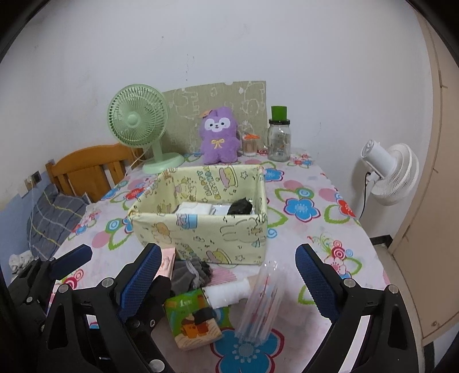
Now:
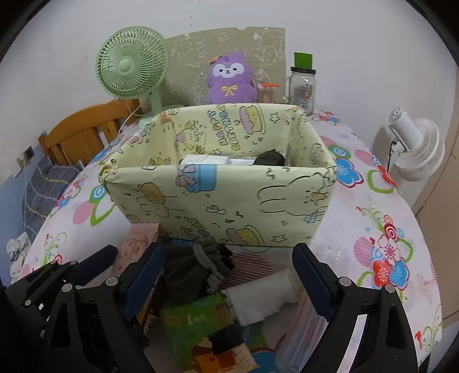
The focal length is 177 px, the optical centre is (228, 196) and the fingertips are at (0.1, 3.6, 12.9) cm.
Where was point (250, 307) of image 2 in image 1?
[219, 298]
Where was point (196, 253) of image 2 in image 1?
[187, 265]
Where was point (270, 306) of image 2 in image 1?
[233, 299]
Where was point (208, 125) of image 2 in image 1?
[197, 181]
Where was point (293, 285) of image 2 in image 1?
[248, 287]
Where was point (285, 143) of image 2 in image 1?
[253, 192]
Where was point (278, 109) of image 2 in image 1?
[246, 169]
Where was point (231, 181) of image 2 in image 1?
[205, 223]
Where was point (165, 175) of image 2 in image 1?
[170, 219]
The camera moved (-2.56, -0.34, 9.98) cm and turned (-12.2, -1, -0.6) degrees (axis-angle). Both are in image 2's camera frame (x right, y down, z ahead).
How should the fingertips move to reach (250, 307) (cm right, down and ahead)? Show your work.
Match in image 1: (219, 298)
Lens distortion: noticeable, but triangulation still works here
With the camera's turn undone = (219, 298) rotated by (12.2, 1, 0.6) degrees = (222, 253)
Parallax in y = 253 - 307 = -54 px
Pixels from centre = 253 - 196 = 57 px
Depth = (focal length * move down - pixels from centre * move ahead) / parallax = (177 * (-0.34) - 57 * 9.98) / (-54) = (-60.18 - 568.86) / (-54) = -629.04 / (-54) = 11.6 cm
Right of the camera: about 1.7 cm
Down from the camera: about 8.5 cm
Offset = (right, down, depth) - fingertips = (1.7, 8.5, 11.6) - (0.1, 3.6, 12.9) = (1.6, 4.9, -1.3) cm
Between the fingers? no
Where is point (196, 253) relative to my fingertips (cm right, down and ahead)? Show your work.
Match in image 1: (187, 265)
Lens distortion: too large to triangulate
Estimated depth: about 13.5 cm
Right of the camera: about -2.5 cm
Down from the camera: about 4.5 cm
Offset = (right, down, depth) - fingertips = (-2.5, 4.5, 13.5) - (0.1, 3.6, 12.9) = (-2.6, 0.9, 0.6) cm
Between the fingers? maybe
